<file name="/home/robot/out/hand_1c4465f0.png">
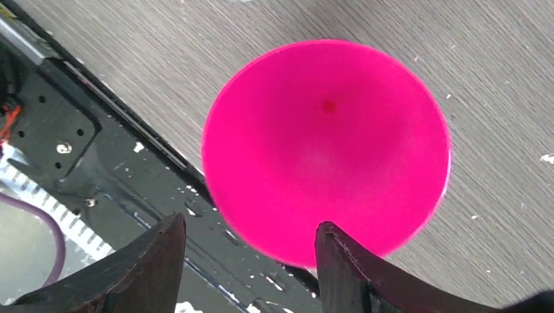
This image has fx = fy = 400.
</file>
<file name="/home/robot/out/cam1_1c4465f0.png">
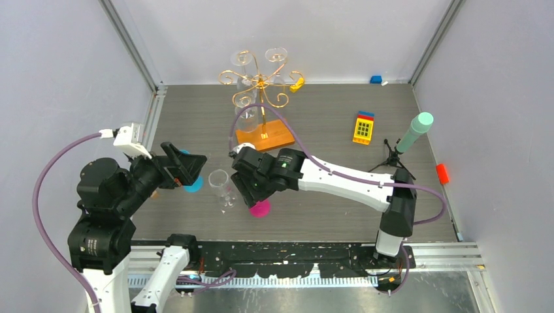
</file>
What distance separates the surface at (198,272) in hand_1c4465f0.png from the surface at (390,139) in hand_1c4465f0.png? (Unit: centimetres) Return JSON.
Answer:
{"estimate_cm": 25.8}
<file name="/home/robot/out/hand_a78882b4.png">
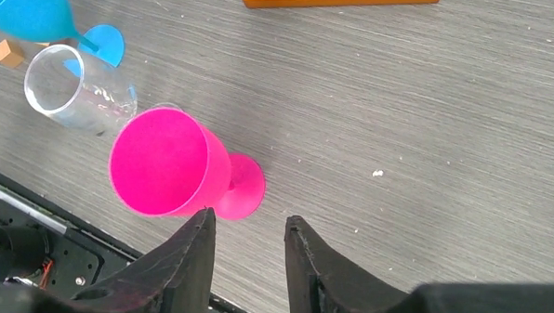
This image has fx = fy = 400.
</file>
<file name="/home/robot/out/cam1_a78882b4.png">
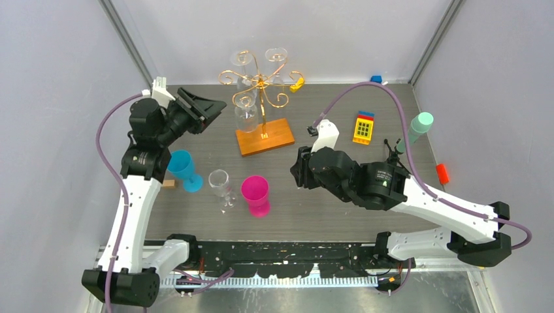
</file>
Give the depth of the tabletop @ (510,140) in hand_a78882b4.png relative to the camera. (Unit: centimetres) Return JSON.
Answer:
{"estimate_cm": 39.5}
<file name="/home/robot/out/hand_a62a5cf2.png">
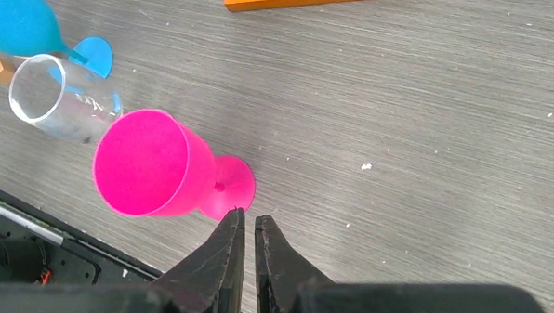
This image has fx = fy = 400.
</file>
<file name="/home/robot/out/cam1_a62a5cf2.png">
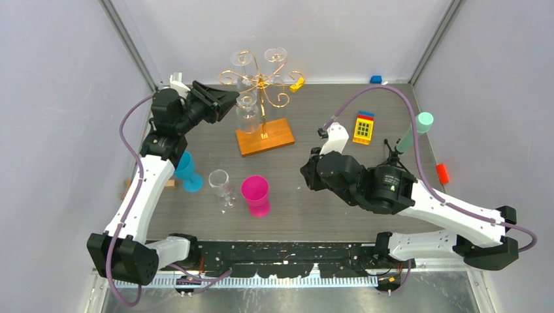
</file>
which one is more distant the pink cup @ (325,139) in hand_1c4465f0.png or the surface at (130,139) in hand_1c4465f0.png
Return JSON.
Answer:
{"estimate": "surface at (130,139) in hand_1c4465f0.png"}
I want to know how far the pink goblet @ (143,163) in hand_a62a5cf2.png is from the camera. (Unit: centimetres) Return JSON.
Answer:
{"estimate_cm": 34.3}
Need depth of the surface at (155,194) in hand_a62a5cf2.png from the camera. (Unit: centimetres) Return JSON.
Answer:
{"estimate_cm": 34.4}
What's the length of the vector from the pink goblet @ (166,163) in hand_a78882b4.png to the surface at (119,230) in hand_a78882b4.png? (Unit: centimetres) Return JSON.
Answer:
{"estimate_cm": 18.2}
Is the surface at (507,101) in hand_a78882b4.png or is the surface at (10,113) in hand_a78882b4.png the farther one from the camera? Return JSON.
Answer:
{"estimate": "surface at (10,113) in hand_a78882b4.png"}
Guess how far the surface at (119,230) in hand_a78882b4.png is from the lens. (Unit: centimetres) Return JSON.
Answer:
{"estimate_cm": 47.7}
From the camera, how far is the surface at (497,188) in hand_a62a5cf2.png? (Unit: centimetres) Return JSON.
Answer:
{"estimate_cm": 38.3}
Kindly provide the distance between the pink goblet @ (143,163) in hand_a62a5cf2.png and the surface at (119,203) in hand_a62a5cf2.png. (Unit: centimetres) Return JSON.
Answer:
{"estimate_cm": 4.9}
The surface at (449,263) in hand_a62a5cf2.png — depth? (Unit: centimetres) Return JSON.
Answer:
{"estimate_cm": 38.0}
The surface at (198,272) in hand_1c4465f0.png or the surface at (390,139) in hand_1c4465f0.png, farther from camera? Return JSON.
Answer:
{"estimate": "surface at (198,272) in hand_1c4465f0.png"}
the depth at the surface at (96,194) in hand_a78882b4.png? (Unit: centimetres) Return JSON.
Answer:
{"estimate_cm": 49.3}
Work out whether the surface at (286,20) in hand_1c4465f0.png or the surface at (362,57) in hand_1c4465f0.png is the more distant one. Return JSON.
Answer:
{"estimate": "surface at (286,20) in hand_1c4465f0.png"}
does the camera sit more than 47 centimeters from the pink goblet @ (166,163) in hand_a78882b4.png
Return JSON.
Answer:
{"estimate": false}
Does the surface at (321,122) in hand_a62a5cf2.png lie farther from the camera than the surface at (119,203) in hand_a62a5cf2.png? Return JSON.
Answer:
{"estimate": true}
